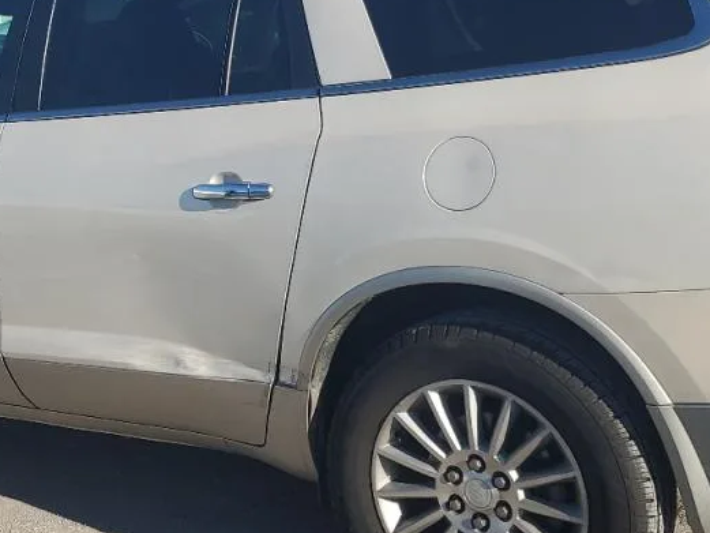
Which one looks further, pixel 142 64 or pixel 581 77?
pixel 142 64

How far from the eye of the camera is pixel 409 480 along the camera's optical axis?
3.47m

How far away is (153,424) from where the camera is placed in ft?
13.0

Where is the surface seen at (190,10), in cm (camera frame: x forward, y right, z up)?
(382, -48, 75)

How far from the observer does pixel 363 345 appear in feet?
11.7

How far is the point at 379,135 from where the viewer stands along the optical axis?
3374 millimetres

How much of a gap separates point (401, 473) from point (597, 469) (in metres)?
0.55

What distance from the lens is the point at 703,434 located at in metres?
3.08

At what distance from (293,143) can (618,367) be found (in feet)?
3.36

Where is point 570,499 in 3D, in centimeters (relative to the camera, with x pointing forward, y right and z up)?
(329, 53, -57)

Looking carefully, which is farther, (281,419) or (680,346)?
(281,419)

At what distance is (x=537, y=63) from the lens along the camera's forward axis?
3.24 metres

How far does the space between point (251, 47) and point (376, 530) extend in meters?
1.37

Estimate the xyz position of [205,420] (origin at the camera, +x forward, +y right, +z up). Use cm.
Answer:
(382, -43, -44)

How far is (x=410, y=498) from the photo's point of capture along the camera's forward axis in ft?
11.3

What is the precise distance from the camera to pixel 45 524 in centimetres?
438

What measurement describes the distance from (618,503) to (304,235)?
1.03 m

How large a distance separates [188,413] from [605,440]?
127 centimetres

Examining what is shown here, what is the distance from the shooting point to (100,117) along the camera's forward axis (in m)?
3.87

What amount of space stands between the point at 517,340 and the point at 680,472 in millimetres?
486
